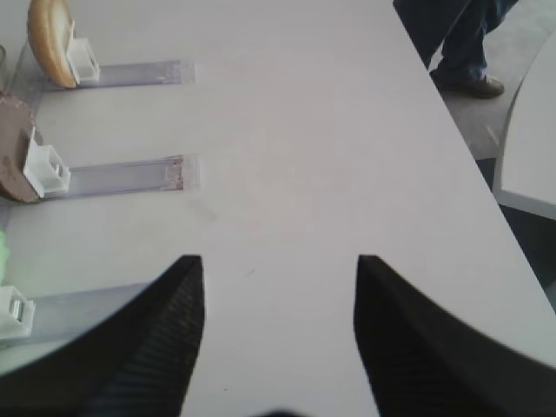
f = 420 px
distance from the racked patty near (10, 160) to the surface at (387, 175)? Use a full sentence. The distance of the racked patty near (10, 160) from the surface at (387, 175) is about 32.1 cm.
How far from the camera would you say the racked patty near (10, 160) is? Use a full sentence. Relative to the camera, the racked patty near (10, 160) sits at a depth of 32.7 cm.
Depth reading at the surface at (387, 175)? Use a full sentence. The range from the camera to the surface at (387, 175) is 41.2 cm.
Depth to the surface at (218, 149), please. Use a full sentence. In camera coordinates, the surface at (218, 149) has a depth of 42.2 cm.
Range to the surface at (159, 357)? Use a full sentence. The distance from the camera to the surface at (159, 357) is 8.1 cm.
Quick sanity check: the surface at (424, 182) more than 20 cm out from the camera? Write 1 for yes and 0 for no. 1
How far is the surface at (389, 321) from me, looking through this camera? Use a full sentence. Measured from the camera, the surface at (389, 321) is 9.1 cm away.
